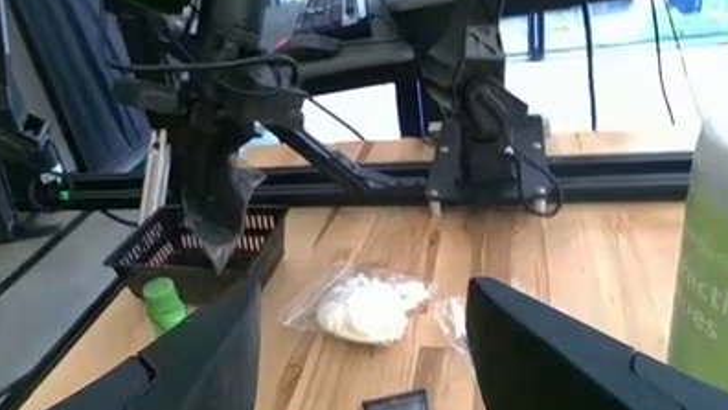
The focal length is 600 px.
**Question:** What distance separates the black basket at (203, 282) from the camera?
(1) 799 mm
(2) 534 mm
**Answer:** 2

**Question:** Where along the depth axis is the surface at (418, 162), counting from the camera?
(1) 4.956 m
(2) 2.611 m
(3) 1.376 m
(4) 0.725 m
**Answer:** 4

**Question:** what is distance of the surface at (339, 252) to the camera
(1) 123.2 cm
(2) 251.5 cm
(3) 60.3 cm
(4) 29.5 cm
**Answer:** 3

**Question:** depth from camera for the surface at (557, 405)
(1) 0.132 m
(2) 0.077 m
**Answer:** 2

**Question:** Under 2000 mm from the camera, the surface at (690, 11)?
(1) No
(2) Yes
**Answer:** 1

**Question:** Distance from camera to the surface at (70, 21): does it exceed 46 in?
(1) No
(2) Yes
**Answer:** 2

